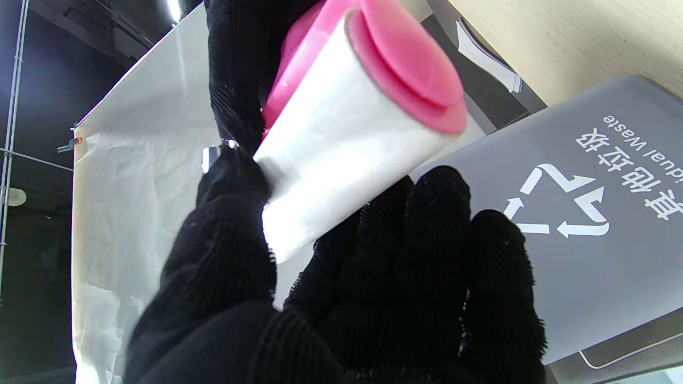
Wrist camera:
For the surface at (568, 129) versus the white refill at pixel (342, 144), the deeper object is the surface at (568, 129).
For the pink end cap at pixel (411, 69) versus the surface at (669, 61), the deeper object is the surface at (669, 61).
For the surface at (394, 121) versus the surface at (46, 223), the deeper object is the surface at (46, 223).
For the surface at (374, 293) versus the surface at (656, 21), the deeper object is the surface at (656, 21).
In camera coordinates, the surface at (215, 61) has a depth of 118 mm.
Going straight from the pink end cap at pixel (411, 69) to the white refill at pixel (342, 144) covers 27 mm.
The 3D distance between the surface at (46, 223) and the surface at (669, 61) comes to 3235 mm.
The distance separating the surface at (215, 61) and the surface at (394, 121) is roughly 85 mm.
